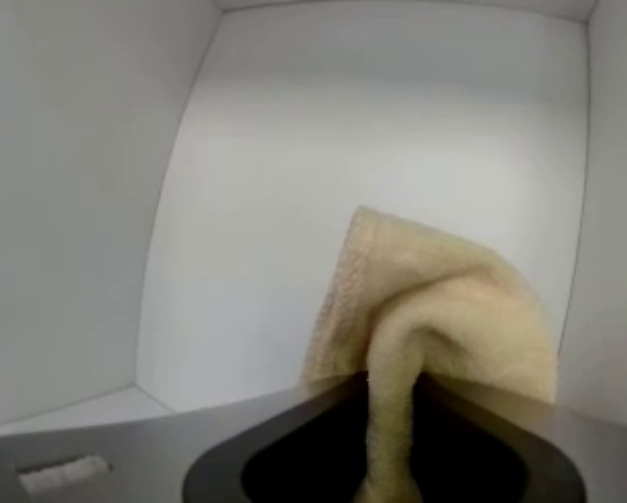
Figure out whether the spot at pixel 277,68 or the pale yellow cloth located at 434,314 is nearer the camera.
It looks like the pale yellow cloth located at 434,314 is nearer.

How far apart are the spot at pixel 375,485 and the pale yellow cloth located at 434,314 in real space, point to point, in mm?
They're about 56 mm apart.

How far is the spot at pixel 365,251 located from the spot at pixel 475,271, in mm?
Looks like 33 mm.

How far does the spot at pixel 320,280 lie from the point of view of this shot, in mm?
162 mm or so.

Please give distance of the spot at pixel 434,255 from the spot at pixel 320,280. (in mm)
Best guess: 86 mm.

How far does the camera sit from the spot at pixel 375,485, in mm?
80 mm, roughly.

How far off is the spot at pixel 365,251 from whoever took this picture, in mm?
The depth is 89 mm.

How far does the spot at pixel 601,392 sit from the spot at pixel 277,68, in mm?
228 mm

